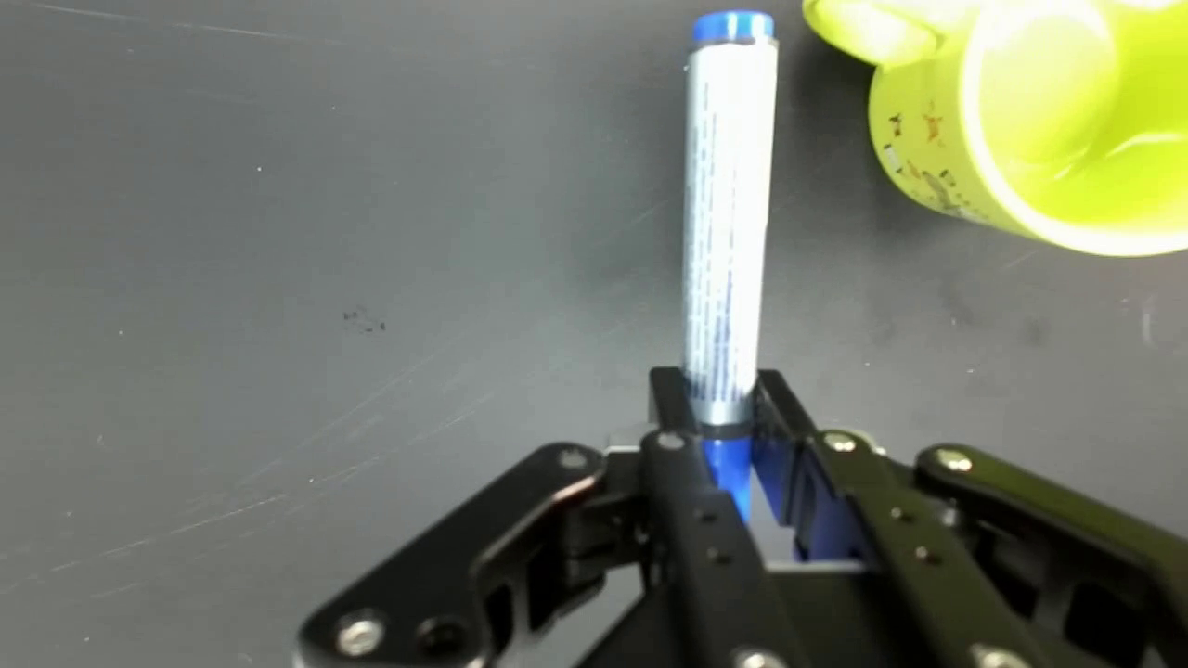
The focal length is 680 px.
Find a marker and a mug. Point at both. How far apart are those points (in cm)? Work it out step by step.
Marker: pixel (729, 223), depth ≈ 14.9 cm
Mug: pixel (933, 139), depth ≈ 18.7 cm
Gap across the image ≈ 7.0 cm
Depth gap = 18.7 − 14.9 = 3.8 cm
Distance = √(gap across the image² + depth gap²) = √(7.0² + 3.8²) = 8.0 cm
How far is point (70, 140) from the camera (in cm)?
29.7
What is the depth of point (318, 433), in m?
0.32
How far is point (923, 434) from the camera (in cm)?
28.7
